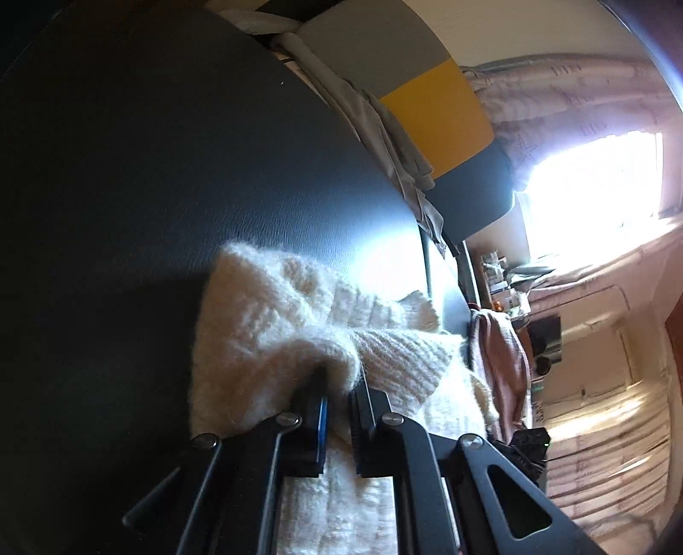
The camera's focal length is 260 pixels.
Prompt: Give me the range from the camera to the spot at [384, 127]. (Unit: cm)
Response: I'd estimate 69.7 centimetres.

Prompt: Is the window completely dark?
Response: No, bright light is coming through it.

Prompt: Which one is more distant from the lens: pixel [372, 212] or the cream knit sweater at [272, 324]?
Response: I think pixel [372, 212].

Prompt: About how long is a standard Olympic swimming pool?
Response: 50 metres

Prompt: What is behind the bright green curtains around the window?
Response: The curtains around the window aren't green; they are a pale pinkish colour, and only bright light shows there.

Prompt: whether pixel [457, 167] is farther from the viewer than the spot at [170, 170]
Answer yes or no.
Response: Yes

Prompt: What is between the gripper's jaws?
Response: Fuzzy knitted fabric

